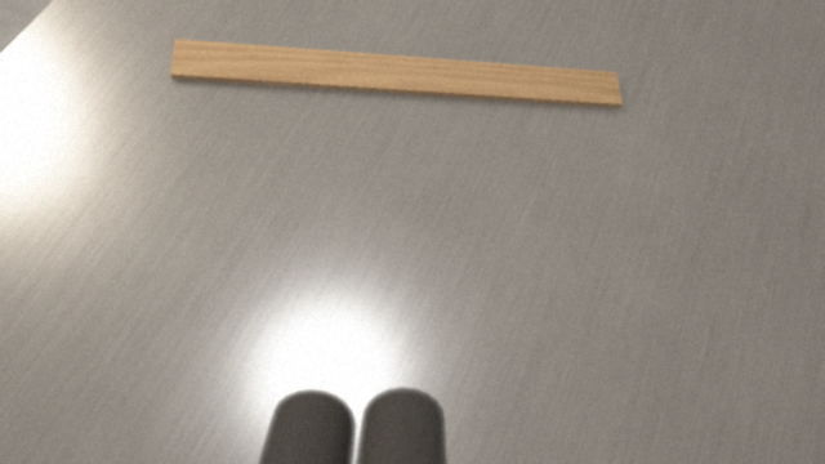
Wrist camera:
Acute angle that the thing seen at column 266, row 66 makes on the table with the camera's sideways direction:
2°
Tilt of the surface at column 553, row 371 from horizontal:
0°
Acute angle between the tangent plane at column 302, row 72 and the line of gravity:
90°
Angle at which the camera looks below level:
66°
